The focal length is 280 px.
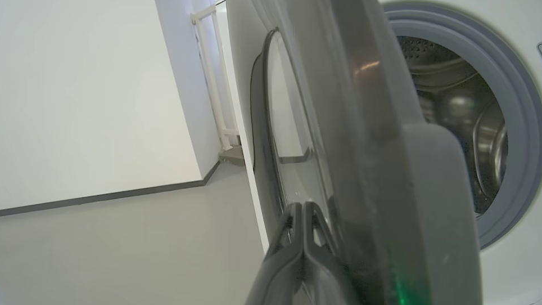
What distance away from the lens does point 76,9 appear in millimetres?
1548

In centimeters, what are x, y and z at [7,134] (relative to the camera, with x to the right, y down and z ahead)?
(-158.4, -10.9, 173.9)

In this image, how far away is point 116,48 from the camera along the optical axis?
1.579 meters

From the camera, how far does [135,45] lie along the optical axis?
5.148ft

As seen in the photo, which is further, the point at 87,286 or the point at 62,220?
the point at 62,220

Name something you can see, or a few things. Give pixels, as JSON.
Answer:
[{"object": "steel drum", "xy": [457, 110]}]

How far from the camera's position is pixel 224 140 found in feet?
7.039

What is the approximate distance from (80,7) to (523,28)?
6.305ft

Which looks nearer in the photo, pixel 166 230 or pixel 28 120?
pixel 166 230

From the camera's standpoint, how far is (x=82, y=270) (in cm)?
104.5

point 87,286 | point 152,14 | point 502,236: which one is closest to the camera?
point 502,236

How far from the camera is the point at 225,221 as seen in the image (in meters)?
1.210

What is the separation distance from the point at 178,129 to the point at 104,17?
27.15 inches

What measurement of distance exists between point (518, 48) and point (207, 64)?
6.040 feet

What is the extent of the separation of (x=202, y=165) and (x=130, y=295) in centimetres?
96.7

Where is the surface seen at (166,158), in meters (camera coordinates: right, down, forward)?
(-0.614, 0.037, 1.696)

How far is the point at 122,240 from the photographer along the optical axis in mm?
1227

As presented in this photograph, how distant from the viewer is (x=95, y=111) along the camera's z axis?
1.668 metres
